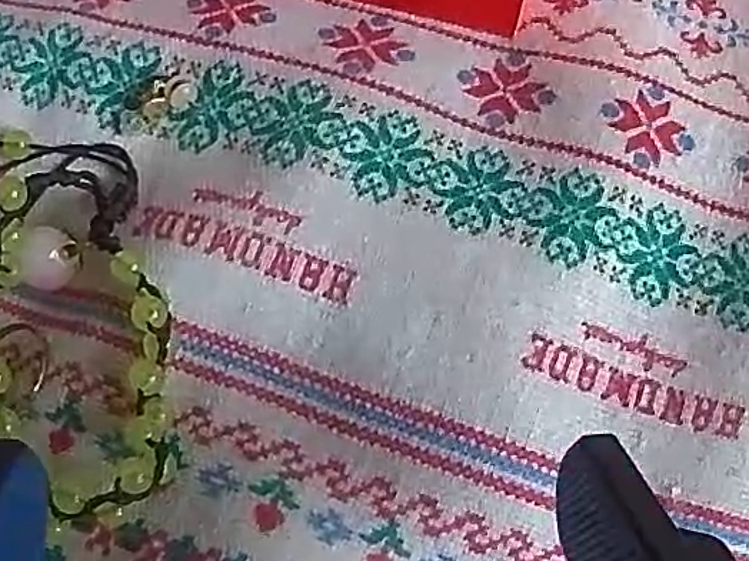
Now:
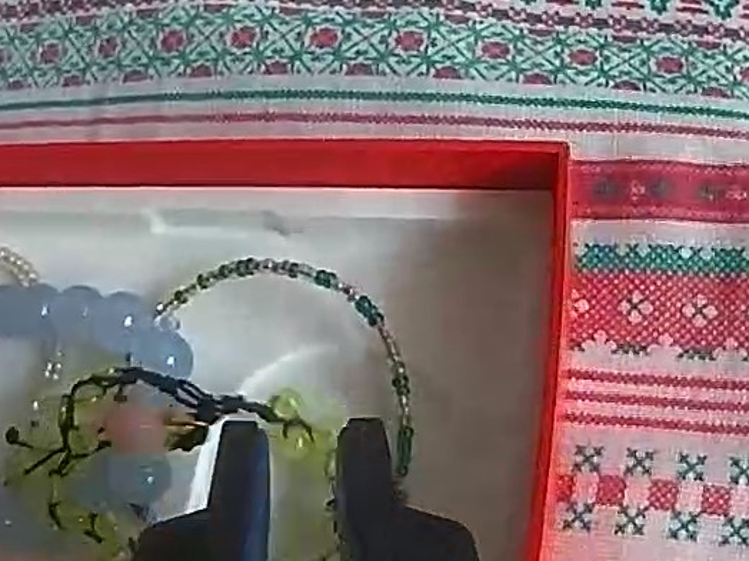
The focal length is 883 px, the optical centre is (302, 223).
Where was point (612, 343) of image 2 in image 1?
out of view
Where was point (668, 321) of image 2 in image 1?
out of view
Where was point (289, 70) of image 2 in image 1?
out of view
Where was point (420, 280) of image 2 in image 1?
out of view
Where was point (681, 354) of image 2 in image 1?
out of view
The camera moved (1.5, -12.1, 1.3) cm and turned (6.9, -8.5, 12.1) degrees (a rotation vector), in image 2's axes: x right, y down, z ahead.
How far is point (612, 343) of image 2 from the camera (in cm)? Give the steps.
Same point in image 1: out of view, so can't triangulate
Depth ≈ 18.4 cm
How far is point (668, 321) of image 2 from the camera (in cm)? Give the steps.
Same point in image 1: out of view, so can't triangulate
Depth ≈ 18.0 cm
